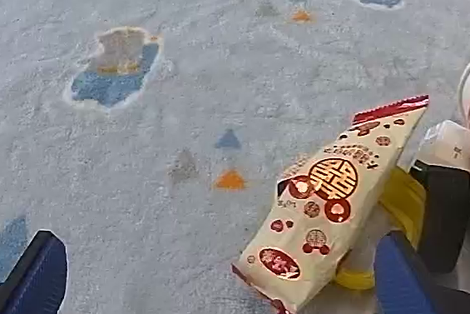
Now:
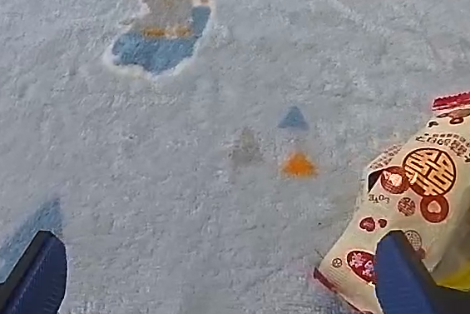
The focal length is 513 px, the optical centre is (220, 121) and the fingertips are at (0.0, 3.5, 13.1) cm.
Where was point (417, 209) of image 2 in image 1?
[321, 212]
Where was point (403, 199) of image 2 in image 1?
[309, 203]
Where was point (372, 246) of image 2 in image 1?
[281, 245]
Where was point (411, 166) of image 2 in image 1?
[316, 175]
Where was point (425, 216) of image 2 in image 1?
[329, 217]
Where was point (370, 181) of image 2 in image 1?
[279, 189]
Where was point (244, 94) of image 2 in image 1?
[185, 120]
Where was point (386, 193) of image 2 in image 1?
[293, 199]
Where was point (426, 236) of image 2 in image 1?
[330, 235]
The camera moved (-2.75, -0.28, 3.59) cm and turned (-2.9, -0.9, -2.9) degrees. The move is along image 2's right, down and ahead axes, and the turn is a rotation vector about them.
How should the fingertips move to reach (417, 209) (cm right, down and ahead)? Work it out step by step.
In image 1: (321, 212)
Lens distortion: too large to triangulate
Estimated depth ≈ 17.5 cm
Right of the camera ≈ 7.2 cm
Down from the camera ≈ 3.2 cm
Offset = (right, down, depth) - fingertips = (7.2, 3.2, 17.5) - (0.0, 3.5, 13.1) = (7.2, -0.3, 4.4) cm
Would closing now pinch that exact spot? no
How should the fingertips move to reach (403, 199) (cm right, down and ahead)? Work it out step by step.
In image 1: (309, 203)
Lens distortion: too large to triangulate
Estimated depth ≈ 17.7 cm
Right of the camera ≈ 6.7 cm
Down from the camera ≈ 2.8 cm
Offset = (right, down, depth) - fingertips = (6.7, 2.8, 17.7) - (0.0, 3.5, 13.1) = (6.7, -0.7, 4.6) cm
Would closing now pinch that exact spot? no
